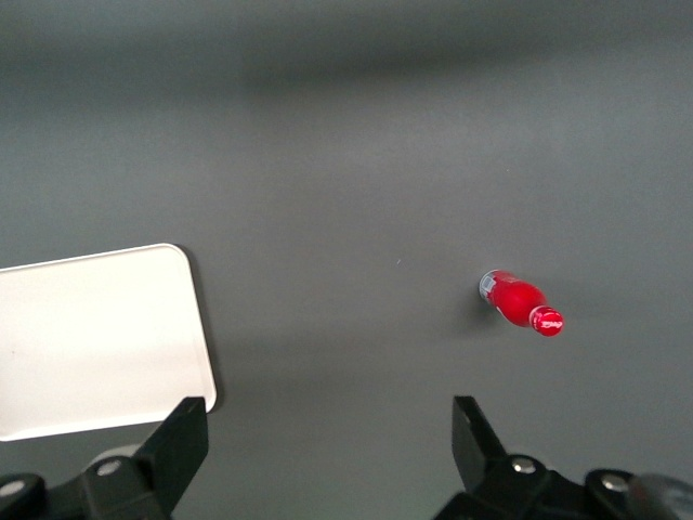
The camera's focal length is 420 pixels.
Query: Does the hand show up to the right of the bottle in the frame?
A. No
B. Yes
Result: A
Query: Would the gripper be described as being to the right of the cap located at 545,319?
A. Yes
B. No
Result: B
